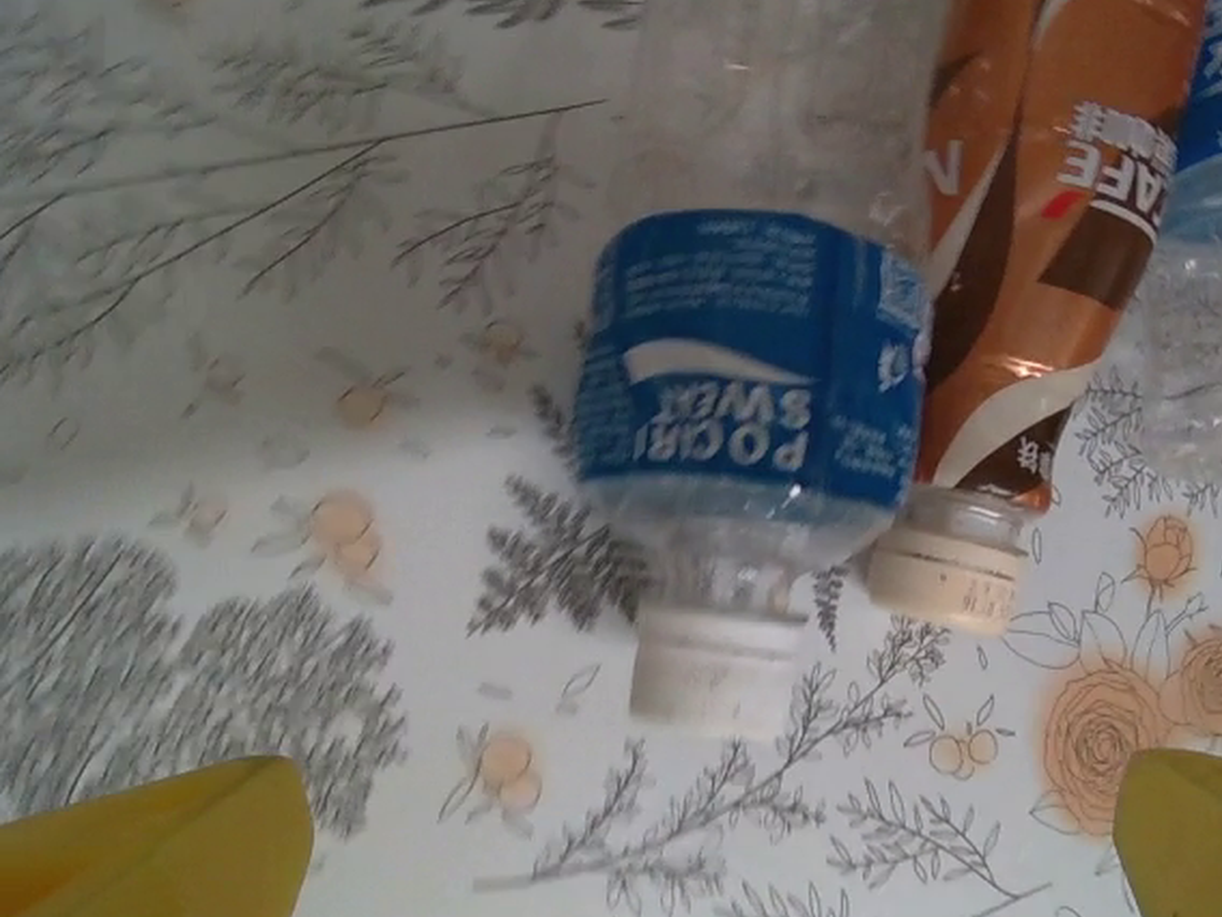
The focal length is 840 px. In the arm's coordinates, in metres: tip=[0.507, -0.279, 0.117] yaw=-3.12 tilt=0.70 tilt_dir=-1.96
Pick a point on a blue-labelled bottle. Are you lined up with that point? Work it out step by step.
Blue-labelled bottle: at (743, 388)
Spot straight below the gripper: (573, 720)
Gap right in the picture ≈ 0.016 m
Gap up in the picture ≈ 0.056 m
Picture right, in the arm's axes = (cos(yaw), sin(yaw)) = (cos(-3.12), sin(-3.12)) = (-1.000, -0.022)
Picture up, in the arm's axes = (-sin(yaw), cos(yaw)) = (0.022, -1.000)
Move = gap right * picture right + gap up * picture up = 0.016 * (-1.000, -0.022) + 0.056 * (0.022, -1.000) = (-0.015, -0.056) m
Goal = tip + move = (0.507, -0.279) + (-0.015, -0.056) = (0.492, -0.335) m
Distance to move = sqrt((-0.015)^2 + (-0.056)^2) = 0.058 m
Lined up (within 0.02 m)? 0.058 >= 0.02, so no
